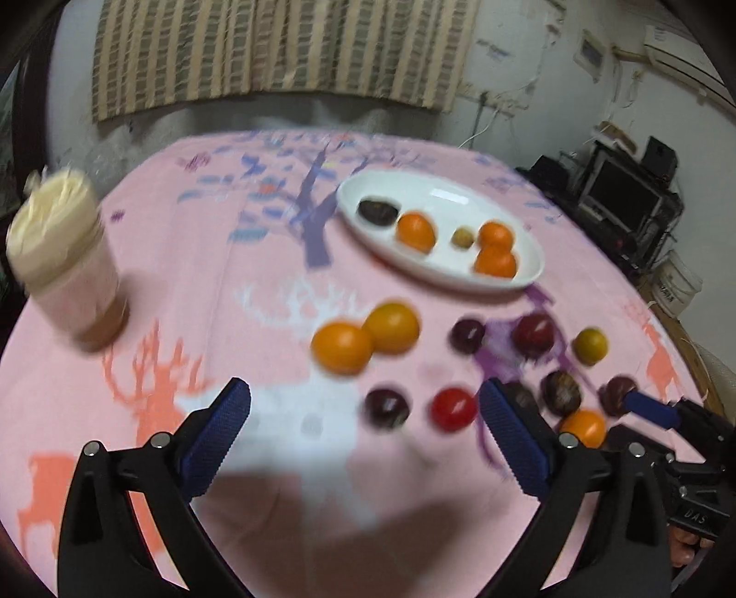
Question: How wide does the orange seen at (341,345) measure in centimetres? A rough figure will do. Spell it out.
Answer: Four centimetres

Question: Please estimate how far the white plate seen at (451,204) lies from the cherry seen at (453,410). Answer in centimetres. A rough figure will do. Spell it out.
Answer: Thirty-two centimetres

